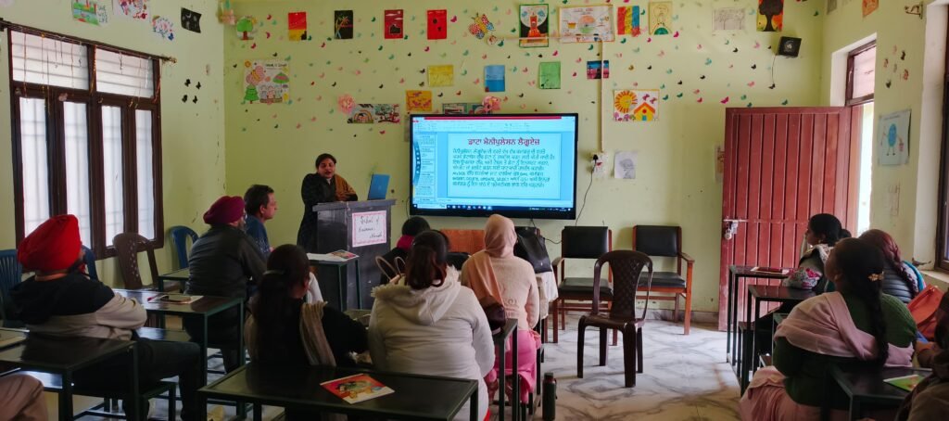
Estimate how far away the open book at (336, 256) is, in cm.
439.1
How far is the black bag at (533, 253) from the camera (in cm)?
466.2
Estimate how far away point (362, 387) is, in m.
2.05
